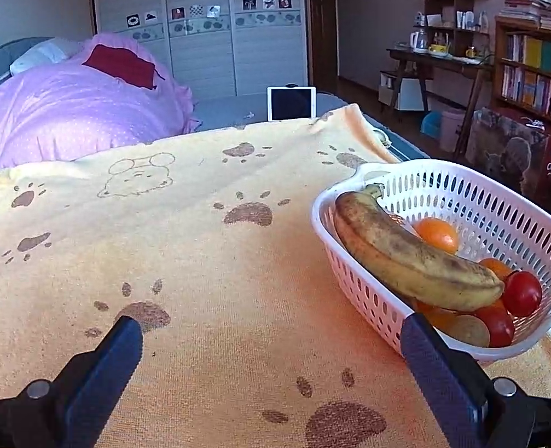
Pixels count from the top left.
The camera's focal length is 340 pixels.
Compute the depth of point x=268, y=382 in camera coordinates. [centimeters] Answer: Approximately 18.6 centimeters
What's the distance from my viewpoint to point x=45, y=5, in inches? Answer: Approximately 71.8 inches
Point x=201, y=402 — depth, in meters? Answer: Approximately 0.175 meters
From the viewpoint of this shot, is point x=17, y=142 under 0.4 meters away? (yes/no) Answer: No
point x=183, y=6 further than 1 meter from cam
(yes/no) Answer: Yes
